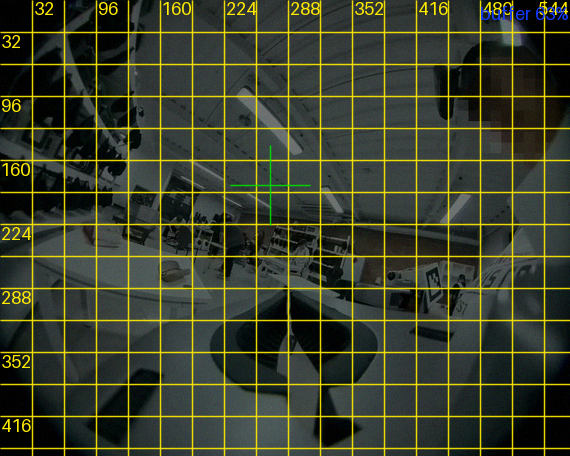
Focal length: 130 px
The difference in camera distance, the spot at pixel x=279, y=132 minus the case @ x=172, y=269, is 3.6 ft.
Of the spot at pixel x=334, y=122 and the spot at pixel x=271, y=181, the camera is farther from the spot at pixel x=271, y=181.
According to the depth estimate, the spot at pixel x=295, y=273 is 9.8 ft from the camera.
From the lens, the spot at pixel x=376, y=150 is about 5.6 ft away.
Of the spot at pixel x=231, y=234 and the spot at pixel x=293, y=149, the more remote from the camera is the spot at pixel x=231, y=234.
